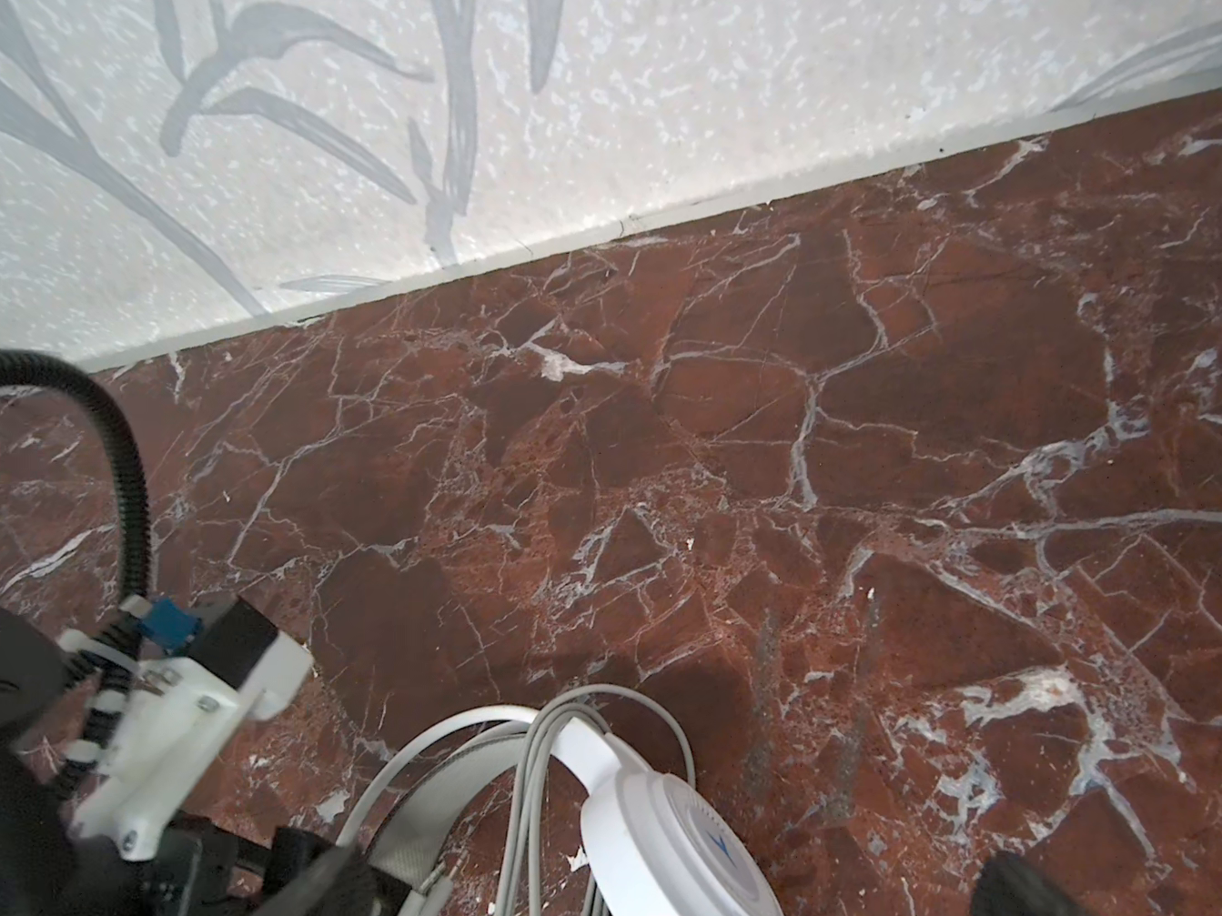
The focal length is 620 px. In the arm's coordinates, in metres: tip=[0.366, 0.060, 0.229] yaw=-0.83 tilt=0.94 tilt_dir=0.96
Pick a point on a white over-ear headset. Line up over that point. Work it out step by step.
White over-ear headset: at (681, 888)
Going straight down, the gripper lands at: (793, 848)
Gap right in the picture ≈ -0.028 m
Gap up in the picture ≈ -0.010 m
Picture right, in the arm's axes = (cos(yaw), sin(yaw)) = (cos(-0.83), sin(-0.83)) = (0.675, -0.738)
Picture up, in the arm's axes = (-sin(yaw), cos(yaw)) = (0.738, 0.675)
Move = gap right * picture right + gap up * picture up = -0.028 * (0.675, -0.738) + (-0.010) * (0.738, 0.675) = (-0.026, 0.014) m
Goal = tip + move = (0.366, 0.060) + (-0.026, 0.014) = (0.340, 0.074) m
Length of the move = sqrt((-0.026)^2 + 0.014^2) = 0.030 m
Lined up before the move (within 0.02 m)? 0.030 >= 0.02, so no
